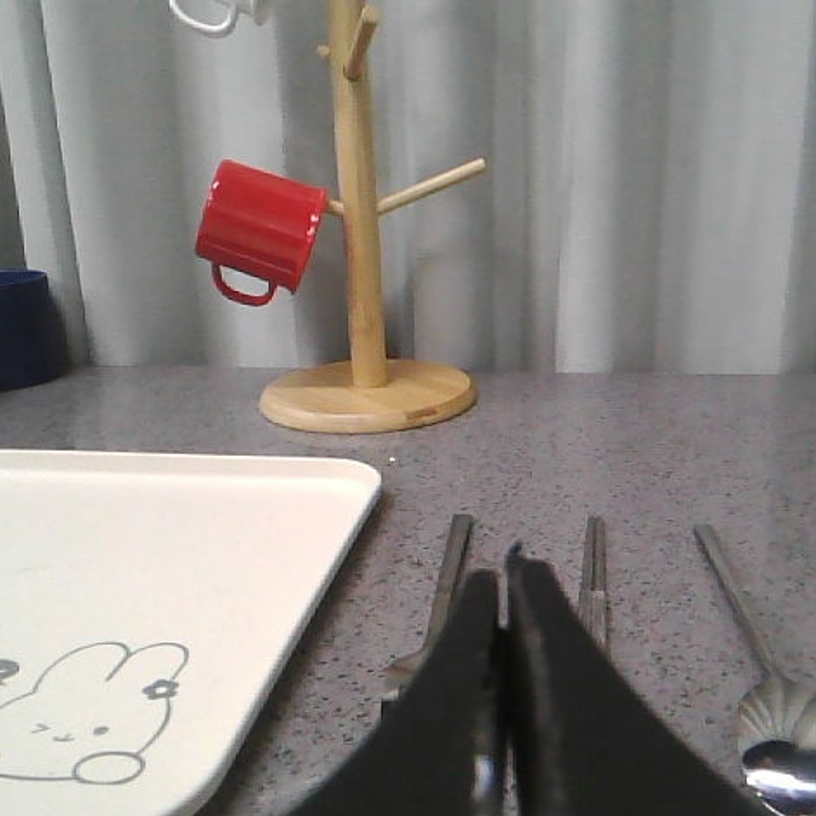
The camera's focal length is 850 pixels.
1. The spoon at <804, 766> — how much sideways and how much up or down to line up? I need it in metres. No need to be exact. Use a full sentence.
Centering the claw on the spoon at <804, 766> means moving it 0.09 meters to the right and 0.12 meters down.
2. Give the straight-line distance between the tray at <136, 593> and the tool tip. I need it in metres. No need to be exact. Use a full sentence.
Distance from the claw tips to the tray is estimated at 0.28 meters.
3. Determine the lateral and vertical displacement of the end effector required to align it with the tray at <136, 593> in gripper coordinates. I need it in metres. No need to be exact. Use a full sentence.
To center the tray at <136, 593> on the tool axis, the gripper moves 0.15 meters to the left and 0.13 meters down.
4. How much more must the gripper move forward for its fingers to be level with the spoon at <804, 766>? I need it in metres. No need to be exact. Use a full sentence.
In the pointing direction, the distance still to close between the jaws and the spoon at <804, 766> is 0.10 meters.
